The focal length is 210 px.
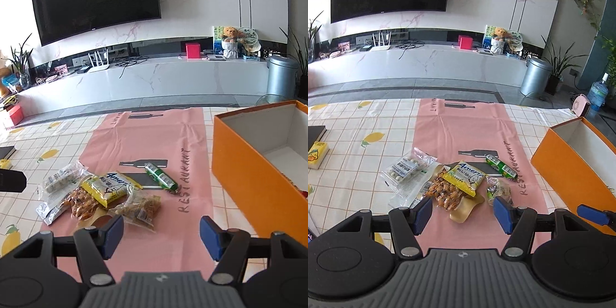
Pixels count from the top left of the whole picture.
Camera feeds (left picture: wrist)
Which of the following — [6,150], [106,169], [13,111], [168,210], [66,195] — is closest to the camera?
[168,210]

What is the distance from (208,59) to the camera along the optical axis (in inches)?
61.83

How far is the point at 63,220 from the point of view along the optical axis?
0.33 meters

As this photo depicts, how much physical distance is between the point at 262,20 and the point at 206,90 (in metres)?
0.92

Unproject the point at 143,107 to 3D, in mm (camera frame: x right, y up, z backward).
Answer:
(-83, 373, -1641)

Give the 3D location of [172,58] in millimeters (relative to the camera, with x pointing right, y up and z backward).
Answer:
(157, 865, -1726)

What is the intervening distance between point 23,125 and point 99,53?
41.10 inches

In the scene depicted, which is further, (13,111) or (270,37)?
(13,111)

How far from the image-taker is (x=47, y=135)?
0.60m

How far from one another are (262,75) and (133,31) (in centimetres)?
121.0

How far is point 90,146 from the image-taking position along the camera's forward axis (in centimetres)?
50.7

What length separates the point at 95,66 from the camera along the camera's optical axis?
183.7 centimetres

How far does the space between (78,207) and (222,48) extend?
70.52 inches

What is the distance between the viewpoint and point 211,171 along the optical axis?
374 millimetres

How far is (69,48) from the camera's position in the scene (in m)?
1.78

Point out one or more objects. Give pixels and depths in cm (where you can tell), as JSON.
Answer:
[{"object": "small clear pack", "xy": [140, 208]}, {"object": "orange box", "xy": [257, 184], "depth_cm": 24.0}]

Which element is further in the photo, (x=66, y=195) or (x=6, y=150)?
(x=6, y=150)

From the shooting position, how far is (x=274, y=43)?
4.987ft
